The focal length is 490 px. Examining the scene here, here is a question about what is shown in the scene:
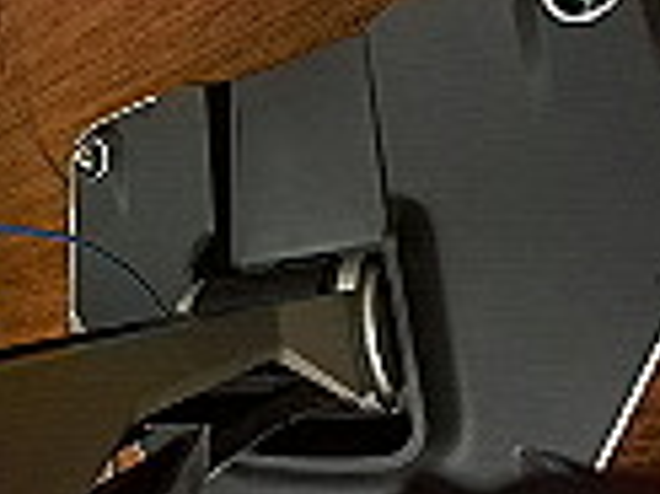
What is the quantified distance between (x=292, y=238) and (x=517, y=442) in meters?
0.272

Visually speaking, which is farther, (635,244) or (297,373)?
(635,244)

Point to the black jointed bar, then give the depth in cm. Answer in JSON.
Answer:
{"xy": [110, 383], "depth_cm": 16.2}

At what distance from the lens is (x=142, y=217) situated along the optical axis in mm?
562

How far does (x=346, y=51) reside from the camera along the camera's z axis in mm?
531

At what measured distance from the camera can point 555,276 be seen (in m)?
0.388

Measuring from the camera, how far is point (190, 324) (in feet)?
0.714

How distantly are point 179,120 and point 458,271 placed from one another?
0.359 metres

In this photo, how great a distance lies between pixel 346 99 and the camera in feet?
1.690

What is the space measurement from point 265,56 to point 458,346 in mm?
486

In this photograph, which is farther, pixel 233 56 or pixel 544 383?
pixel 233 56

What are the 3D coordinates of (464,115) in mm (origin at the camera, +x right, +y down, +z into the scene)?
(114, -113, 425)

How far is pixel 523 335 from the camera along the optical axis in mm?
390

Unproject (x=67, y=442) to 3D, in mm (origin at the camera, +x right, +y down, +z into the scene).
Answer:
(-82, 61, 144)

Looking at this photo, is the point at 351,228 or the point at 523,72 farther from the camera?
the point at 351,228

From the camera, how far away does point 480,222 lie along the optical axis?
1.343ft

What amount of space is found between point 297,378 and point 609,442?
0.230 meters

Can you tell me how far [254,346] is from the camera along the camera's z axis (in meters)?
0.257
